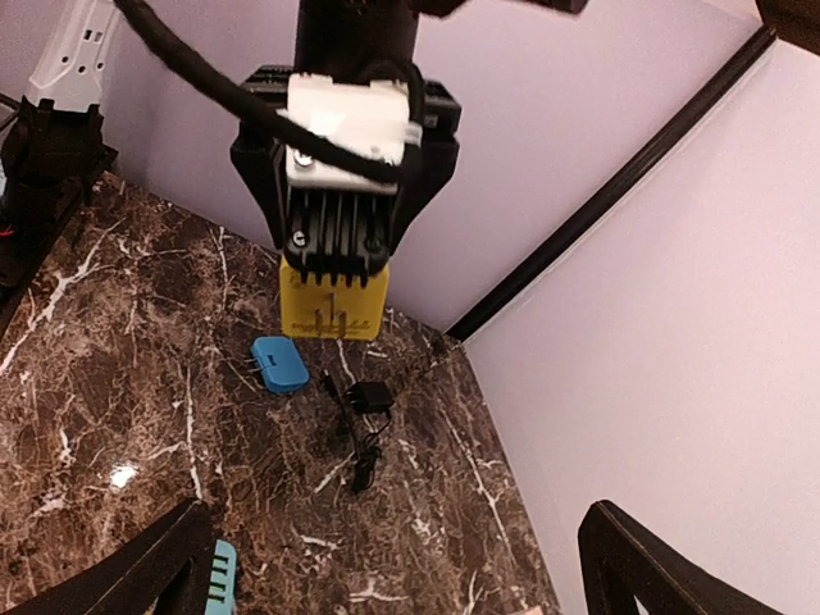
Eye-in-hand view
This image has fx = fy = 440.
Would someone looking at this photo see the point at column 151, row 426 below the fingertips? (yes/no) No.
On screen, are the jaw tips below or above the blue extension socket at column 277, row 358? In the photo, the jaw tips are below the blue extension socket at column 277, row 358.
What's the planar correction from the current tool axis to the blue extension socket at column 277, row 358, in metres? Move 0.135 metres left and 0.166 metres down.
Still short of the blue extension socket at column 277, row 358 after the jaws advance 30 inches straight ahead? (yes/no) no
